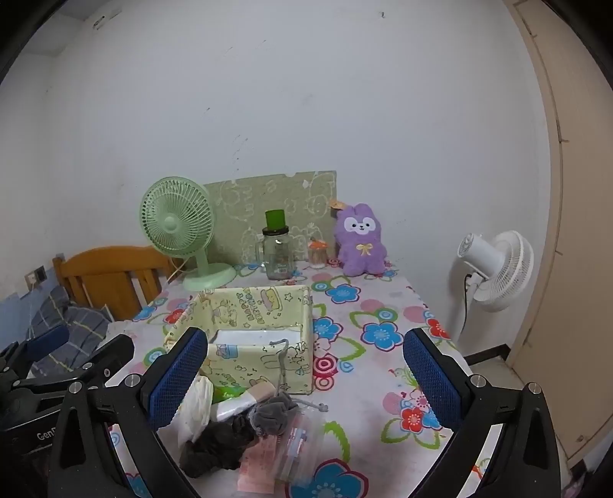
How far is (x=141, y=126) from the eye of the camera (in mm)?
597

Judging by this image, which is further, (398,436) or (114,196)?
(114,196)

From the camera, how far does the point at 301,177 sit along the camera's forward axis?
2.260ft

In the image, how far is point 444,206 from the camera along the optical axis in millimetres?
708

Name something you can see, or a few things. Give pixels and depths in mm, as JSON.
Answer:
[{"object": "floral tabletop", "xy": [368, 306], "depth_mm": 488}]

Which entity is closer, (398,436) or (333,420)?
(398,436)

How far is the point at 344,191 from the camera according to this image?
2.305 ft

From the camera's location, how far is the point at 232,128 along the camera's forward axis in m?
0.627

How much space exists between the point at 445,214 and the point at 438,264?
7.43 inches

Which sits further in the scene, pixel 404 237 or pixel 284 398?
pixel 404 237

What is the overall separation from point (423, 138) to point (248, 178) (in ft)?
1.929

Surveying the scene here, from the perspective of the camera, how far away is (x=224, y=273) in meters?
0.677

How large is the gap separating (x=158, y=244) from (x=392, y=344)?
1.943 feet

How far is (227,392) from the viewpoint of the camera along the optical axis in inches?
10.89

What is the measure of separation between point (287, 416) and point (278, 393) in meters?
0.053

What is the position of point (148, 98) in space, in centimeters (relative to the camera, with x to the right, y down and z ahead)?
(-56.6, -59.4, 55.5)

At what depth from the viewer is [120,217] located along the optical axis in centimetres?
71.7

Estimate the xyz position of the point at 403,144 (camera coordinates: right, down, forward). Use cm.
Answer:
(31.5, -37.8, 63.9)
